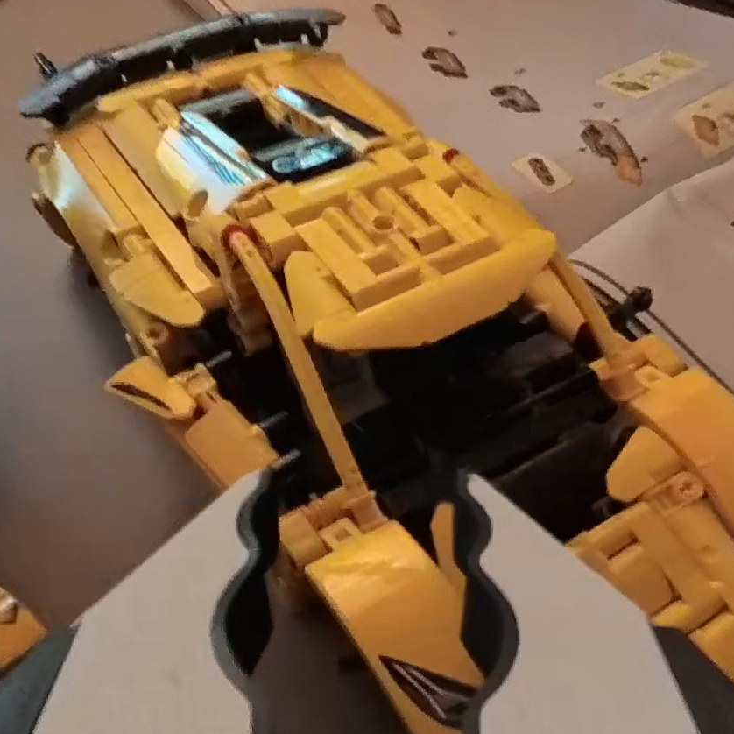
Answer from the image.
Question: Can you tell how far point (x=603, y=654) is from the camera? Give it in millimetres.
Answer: 82 millimetres from the camera.

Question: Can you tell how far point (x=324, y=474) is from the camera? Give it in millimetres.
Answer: 170 millimetres from the camera.

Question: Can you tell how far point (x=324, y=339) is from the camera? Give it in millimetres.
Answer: 161 millimetres from the camera.

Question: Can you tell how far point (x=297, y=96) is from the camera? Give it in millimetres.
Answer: 243 millimetres from the camera.

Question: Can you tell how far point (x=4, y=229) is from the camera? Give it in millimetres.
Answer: 286 millimetres from the camera.

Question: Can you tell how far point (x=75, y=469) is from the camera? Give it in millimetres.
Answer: 214 millimetres from the camera.

